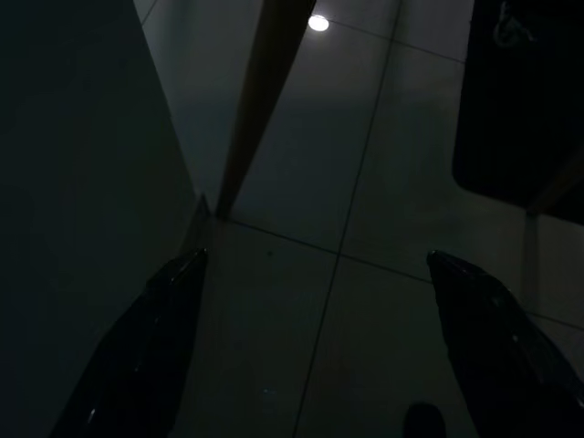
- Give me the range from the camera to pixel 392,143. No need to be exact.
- 88 cm
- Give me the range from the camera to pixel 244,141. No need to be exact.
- 53 cm
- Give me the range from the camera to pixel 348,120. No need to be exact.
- 89 cm
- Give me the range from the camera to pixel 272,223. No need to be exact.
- 78 cm
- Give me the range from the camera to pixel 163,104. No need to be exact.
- 44 cm
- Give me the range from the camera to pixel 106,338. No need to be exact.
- 7 cm
